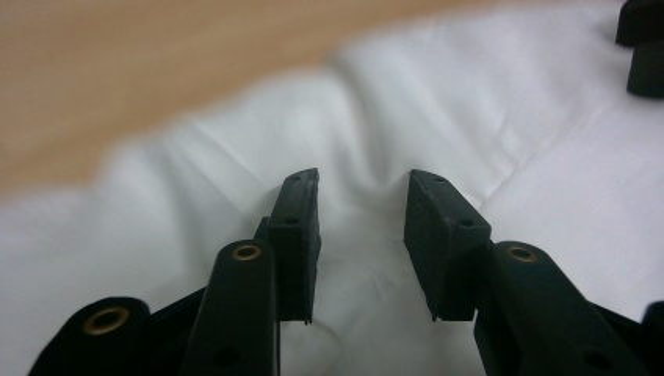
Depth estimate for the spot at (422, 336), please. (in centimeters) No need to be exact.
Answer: 13 centimeters
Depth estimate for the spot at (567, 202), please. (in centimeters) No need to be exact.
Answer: 17 centimeters
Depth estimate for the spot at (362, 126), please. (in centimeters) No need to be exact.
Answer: 18 centimeters
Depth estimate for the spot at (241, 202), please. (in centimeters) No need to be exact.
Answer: 17 centimeters
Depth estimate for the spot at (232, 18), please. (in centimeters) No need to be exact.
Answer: 26 centimeters
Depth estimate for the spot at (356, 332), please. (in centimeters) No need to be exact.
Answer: 13 centimeters
